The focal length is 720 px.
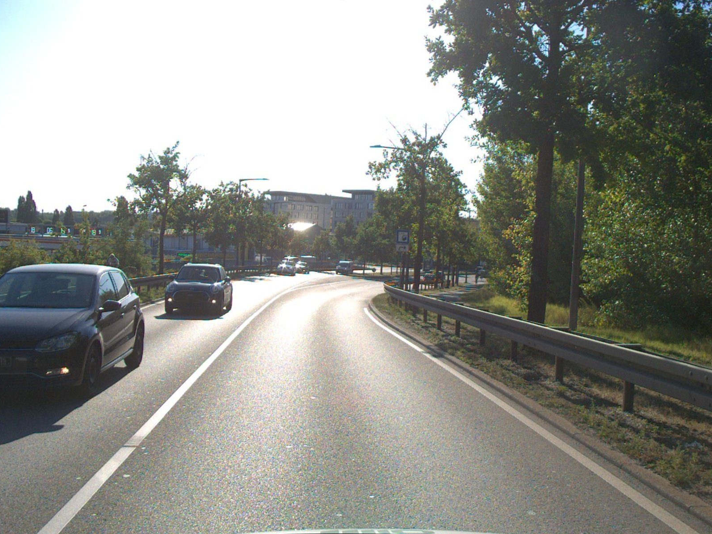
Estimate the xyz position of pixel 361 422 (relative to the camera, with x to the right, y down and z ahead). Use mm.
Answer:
(54, 1444, 7030)

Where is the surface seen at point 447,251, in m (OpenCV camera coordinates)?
(8.93, -1.47, 70.86)

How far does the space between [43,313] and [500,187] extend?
27.5 meters

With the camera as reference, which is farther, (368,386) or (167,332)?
(167,332)

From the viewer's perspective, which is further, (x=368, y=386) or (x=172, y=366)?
(x=172, y=366)

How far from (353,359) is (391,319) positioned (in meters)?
8.30

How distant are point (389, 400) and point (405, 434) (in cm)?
157

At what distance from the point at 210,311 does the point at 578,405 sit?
16.2m

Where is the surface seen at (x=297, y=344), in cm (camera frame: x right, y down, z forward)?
(-112, 143, 1388)

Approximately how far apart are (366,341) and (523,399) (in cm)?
658

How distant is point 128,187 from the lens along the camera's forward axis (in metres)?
35.1

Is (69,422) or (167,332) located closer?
(69,422)

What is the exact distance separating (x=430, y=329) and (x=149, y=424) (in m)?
10.8

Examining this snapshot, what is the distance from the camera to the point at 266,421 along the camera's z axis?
7.00m

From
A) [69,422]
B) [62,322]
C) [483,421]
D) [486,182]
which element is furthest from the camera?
[486,182]

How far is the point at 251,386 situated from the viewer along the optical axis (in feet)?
29.9

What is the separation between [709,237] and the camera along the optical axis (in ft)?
55.8

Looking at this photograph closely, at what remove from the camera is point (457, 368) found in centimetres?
1096

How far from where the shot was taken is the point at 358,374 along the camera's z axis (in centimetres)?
1022

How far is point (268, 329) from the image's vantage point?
16648 mm

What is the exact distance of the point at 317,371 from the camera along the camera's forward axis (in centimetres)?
1048

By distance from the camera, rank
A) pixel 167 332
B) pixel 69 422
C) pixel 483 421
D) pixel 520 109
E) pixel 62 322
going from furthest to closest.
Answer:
1. pixel 167 332
2. pixel 520 109
3. pixel 62 322
4. pixel 483 421
5. pixel 69 422

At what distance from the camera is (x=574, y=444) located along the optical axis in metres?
6.35
